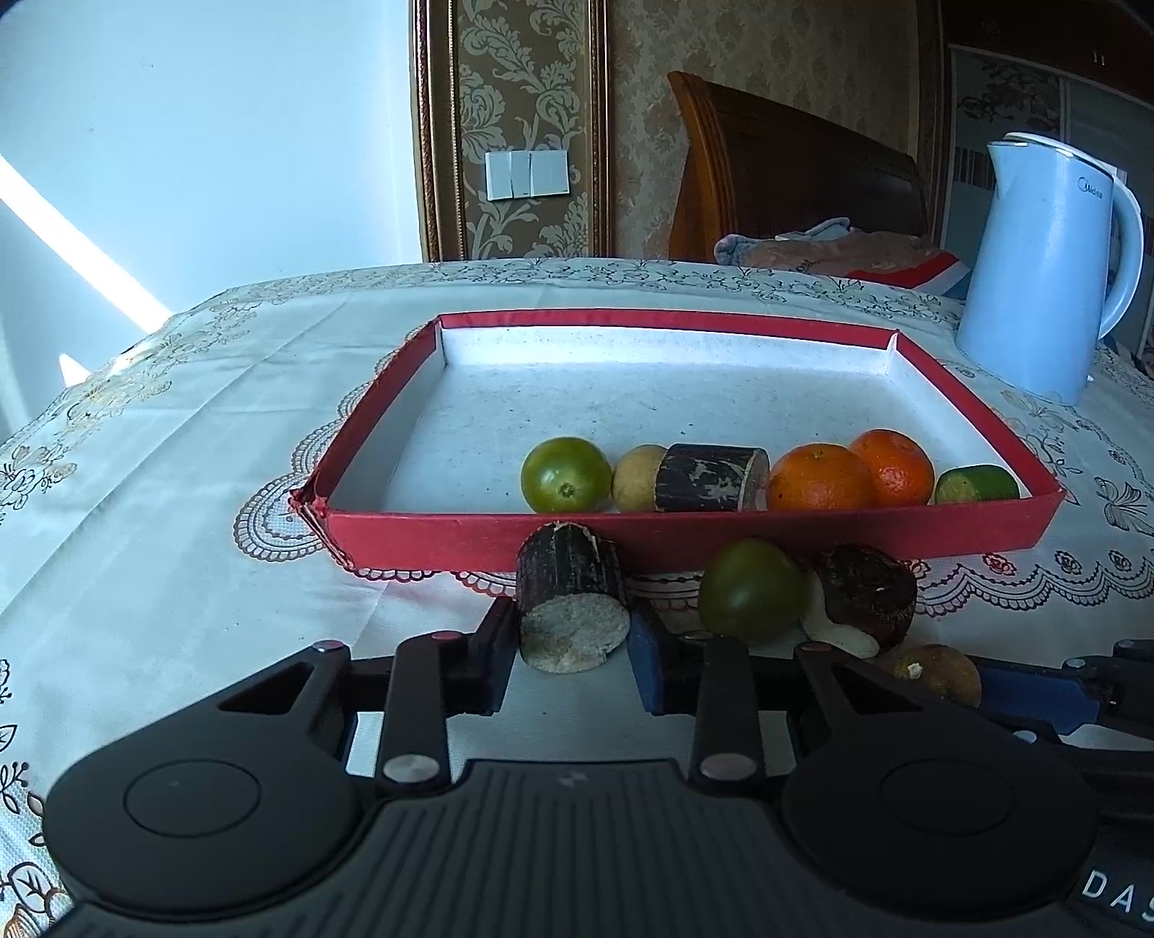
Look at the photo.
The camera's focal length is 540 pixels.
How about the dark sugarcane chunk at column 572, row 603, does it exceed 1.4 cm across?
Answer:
yes
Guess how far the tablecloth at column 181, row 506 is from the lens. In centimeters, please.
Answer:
22.4 cm
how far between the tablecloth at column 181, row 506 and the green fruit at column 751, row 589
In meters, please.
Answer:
0.263 m
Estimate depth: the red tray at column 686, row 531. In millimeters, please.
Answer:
169 mm
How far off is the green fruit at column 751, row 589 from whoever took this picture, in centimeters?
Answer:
15.3 cm
